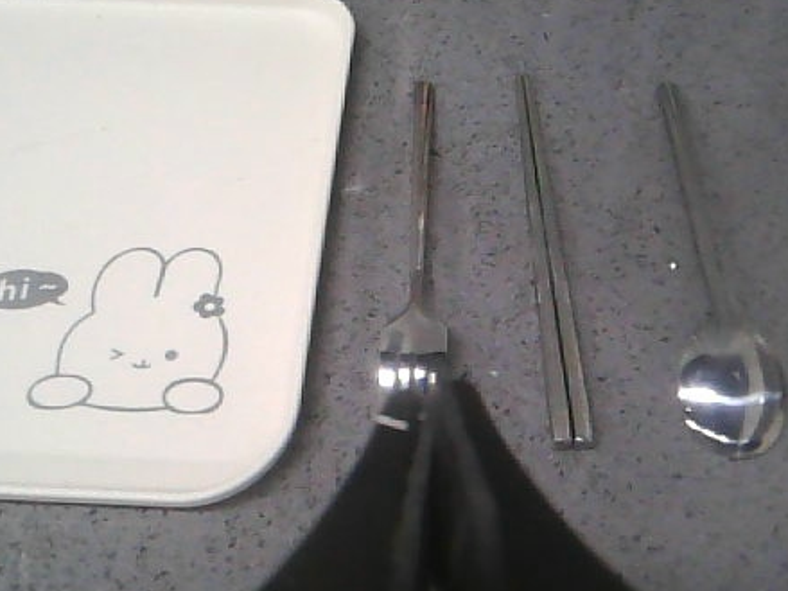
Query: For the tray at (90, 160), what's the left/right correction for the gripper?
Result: Left: 5.7 in.
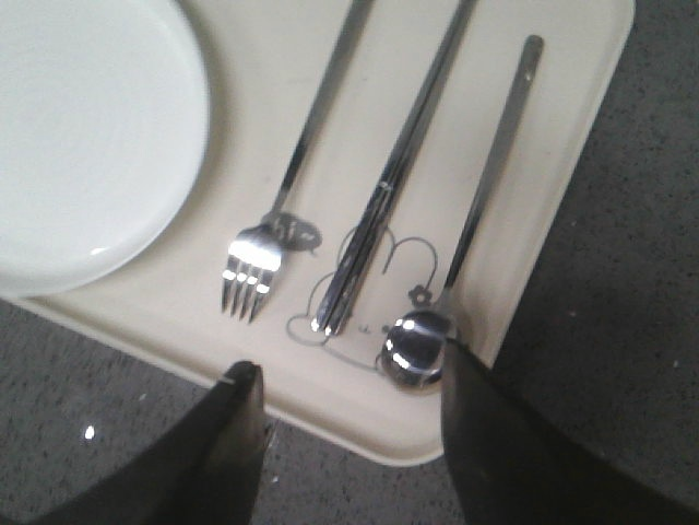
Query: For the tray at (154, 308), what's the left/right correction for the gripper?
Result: Left: 3.9 in.
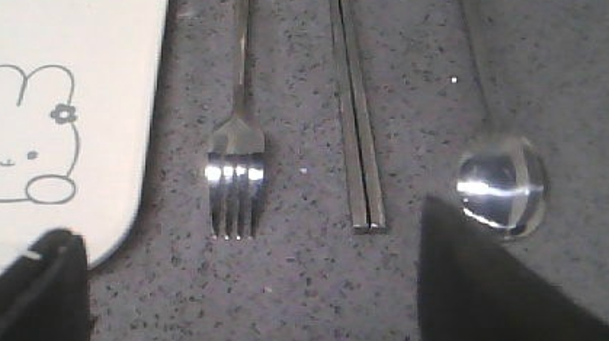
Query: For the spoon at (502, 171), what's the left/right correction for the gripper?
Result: Right: 4.1 in.
